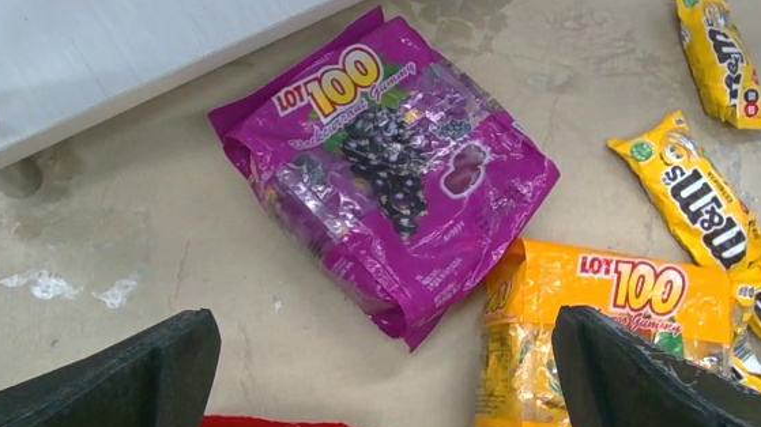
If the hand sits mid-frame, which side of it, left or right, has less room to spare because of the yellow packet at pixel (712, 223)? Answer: Right.
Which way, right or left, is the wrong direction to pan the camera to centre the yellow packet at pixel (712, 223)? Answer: Left.
